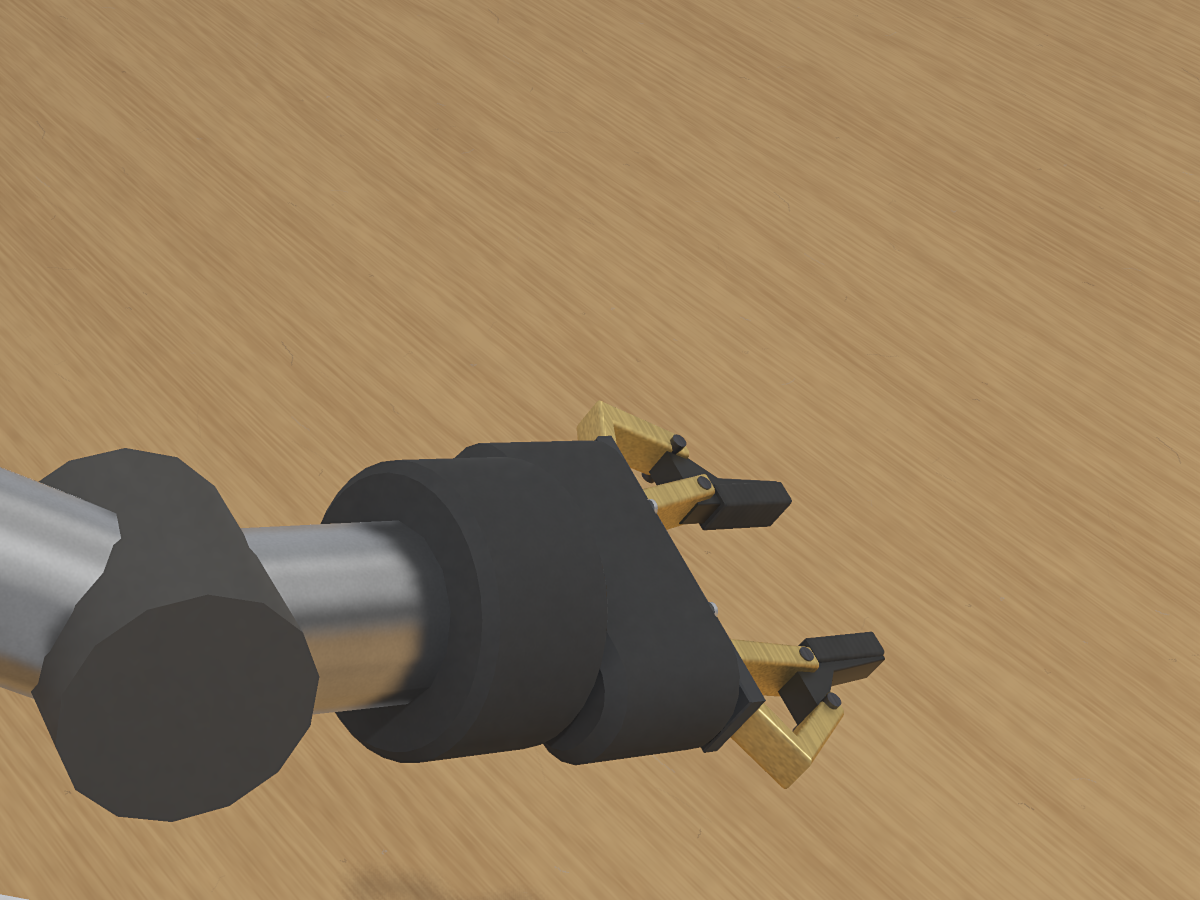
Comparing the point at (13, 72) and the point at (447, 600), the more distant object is the point at (13, 72).
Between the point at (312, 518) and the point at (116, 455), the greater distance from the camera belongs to the point at (312, 518).
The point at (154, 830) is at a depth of 1.2m.
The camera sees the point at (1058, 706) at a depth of 1.3m.
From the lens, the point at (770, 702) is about 1.3m away.
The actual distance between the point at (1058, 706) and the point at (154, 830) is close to 0.4m.
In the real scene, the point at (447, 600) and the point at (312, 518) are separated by 0.7m, point to point.
